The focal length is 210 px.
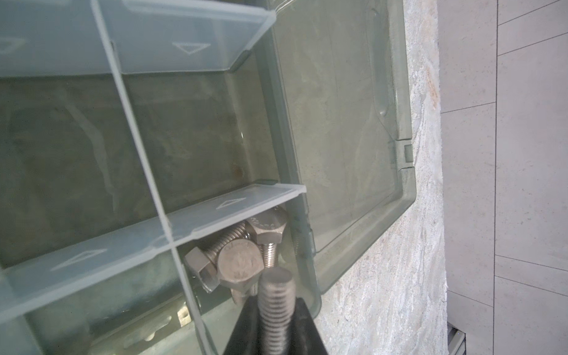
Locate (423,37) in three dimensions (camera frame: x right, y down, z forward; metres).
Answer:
(0.185, -0.174, 0.295)

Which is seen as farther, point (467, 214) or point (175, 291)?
point (467, 214)

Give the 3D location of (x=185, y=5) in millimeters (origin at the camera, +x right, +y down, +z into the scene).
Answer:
(-34, -54, 70)

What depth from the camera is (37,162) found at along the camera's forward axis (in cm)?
8.3

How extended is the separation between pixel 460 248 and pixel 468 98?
0.831 feet

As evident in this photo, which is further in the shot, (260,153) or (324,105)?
(324,105)

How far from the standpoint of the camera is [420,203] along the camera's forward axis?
1.017 ft

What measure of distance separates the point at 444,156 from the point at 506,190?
9.5 cm

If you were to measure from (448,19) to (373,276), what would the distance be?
403 millimetres

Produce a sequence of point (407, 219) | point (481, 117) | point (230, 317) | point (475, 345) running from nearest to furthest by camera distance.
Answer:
point (230, 317) → point (407, 219) → point (481, 117) → point (475, 345)

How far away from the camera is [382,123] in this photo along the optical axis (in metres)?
0.24

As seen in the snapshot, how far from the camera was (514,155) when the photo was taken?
13.66 inches

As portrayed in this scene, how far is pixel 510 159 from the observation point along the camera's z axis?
13.81 inches

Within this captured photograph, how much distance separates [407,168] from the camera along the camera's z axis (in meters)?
0.28

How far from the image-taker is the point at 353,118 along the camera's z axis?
20.6 centimetres

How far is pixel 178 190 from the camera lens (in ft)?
0.38

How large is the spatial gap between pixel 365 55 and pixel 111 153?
22.6 centimetres

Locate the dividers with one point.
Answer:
(266, 196)
